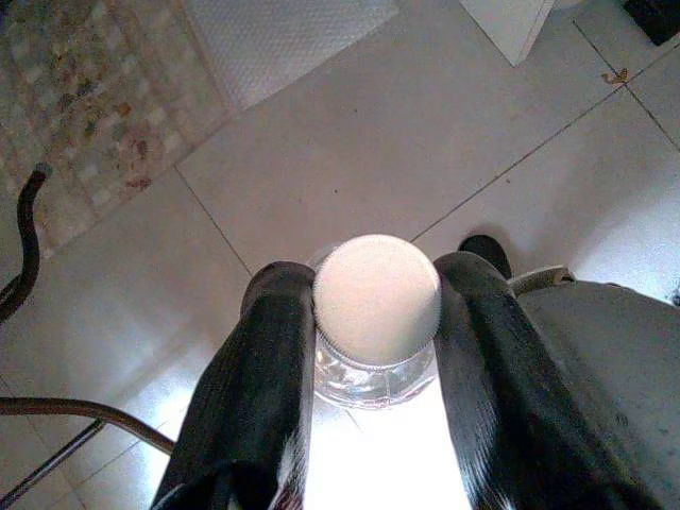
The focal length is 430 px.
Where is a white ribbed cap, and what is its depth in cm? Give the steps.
Pixel: (376, 286)
Edge pixels: (377, 235), (377, 364)
Apparent size = 364 - 235 = 129 px
Real size ~ 2.7 cm
Distance = focal length * real size / apparent size = 430 * 2.7 / 129 = 9.0 cm
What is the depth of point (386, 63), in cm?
62.1
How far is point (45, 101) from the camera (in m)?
0.77
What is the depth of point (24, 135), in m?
0.79
